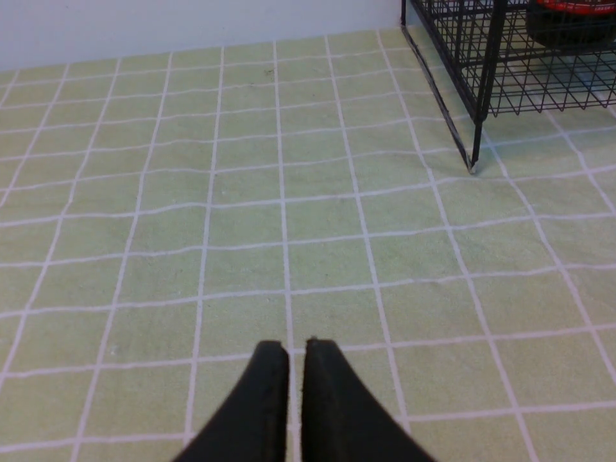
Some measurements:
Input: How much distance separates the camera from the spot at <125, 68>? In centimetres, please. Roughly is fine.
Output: Maybe 53 centimetres.
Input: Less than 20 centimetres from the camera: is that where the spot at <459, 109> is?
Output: Nope.
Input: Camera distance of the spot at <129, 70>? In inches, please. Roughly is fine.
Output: 21 inches from the camera.
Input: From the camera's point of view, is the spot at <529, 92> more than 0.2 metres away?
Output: Yep.
